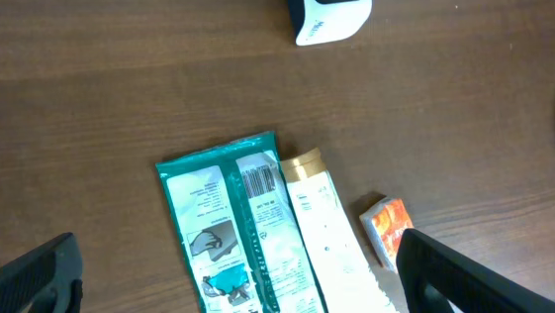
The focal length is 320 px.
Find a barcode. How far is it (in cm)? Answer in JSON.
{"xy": [258, 180], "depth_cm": 37.2}
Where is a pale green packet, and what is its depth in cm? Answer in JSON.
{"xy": [250, 269], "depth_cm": 35.0}
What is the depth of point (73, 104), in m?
0.35
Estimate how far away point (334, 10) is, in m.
0.37
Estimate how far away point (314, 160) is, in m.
0.36
